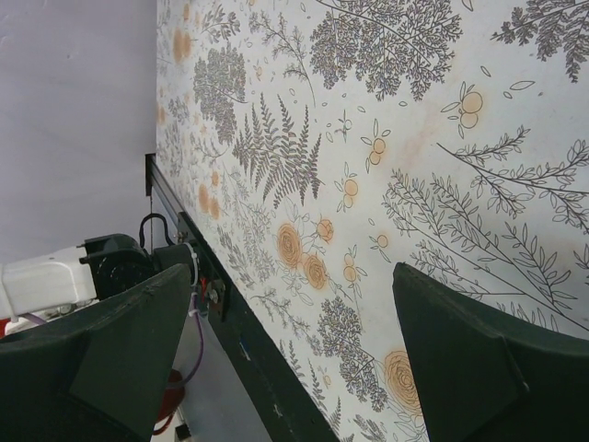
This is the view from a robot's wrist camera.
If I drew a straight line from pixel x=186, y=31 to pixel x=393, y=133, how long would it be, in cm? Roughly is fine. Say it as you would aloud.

thirty-eight centimetres

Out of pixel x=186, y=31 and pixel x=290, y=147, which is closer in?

pixel x=290, y=147

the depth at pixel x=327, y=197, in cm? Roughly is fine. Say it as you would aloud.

twenty-seven centimetres

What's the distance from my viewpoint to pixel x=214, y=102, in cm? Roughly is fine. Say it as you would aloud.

forty-two centimetres

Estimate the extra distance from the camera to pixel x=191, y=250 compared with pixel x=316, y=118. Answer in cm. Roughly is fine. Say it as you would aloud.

twenty-five centimetres

